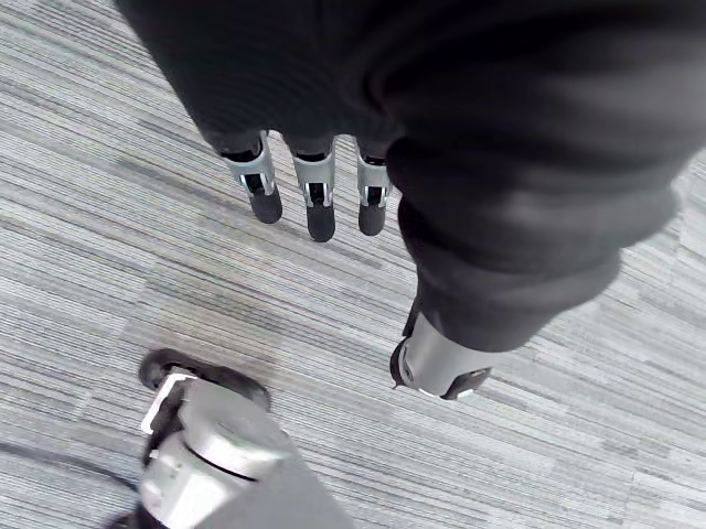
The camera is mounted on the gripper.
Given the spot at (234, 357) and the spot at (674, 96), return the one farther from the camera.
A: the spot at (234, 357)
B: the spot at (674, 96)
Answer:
A
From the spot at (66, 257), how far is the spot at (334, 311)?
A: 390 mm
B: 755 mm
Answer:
A
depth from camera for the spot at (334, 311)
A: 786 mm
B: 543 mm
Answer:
B
